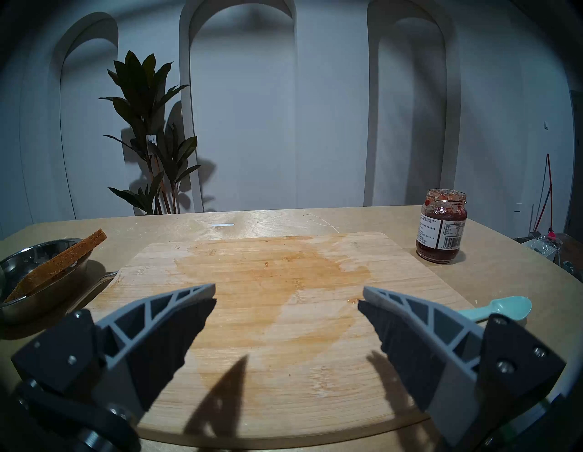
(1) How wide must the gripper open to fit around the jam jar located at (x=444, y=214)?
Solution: About 5.4 centimetres
